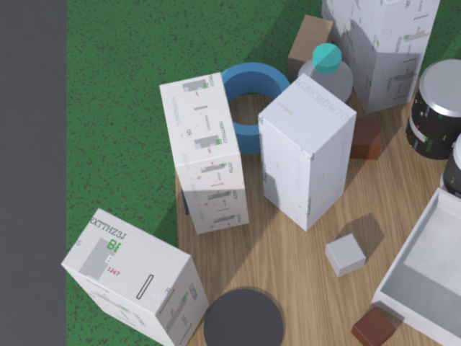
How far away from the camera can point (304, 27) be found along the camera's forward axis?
34.73 inches

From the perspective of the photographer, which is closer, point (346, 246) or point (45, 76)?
point (346, 246)

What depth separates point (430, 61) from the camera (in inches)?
35.69

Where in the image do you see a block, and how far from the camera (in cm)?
(345, 254), 76.9 cm

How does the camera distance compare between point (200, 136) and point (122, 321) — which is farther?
point (122, 321)

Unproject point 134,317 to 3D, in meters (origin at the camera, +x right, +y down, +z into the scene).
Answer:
(-0.095, 0.143, 0.700)

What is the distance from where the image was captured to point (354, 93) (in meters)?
0.894

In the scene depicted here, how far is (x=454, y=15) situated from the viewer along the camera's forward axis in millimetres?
935

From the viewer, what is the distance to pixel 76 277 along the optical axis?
0.666 m

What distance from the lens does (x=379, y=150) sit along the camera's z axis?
2.718 feet

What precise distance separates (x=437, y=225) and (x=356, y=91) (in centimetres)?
19.6

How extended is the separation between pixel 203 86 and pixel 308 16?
250 millimetres

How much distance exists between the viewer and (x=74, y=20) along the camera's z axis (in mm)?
978

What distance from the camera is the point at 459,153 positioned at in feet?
2.455

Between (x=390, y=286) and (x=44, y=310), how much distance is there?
1049 mm

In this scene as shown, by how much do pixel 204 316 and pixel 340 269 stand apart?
15.8 centimetres

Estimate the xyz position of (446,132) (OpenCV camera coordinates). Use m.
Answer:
(0.237, -0.045, 0.780)

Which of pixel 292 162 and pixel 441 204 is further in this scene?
pixel 441 204
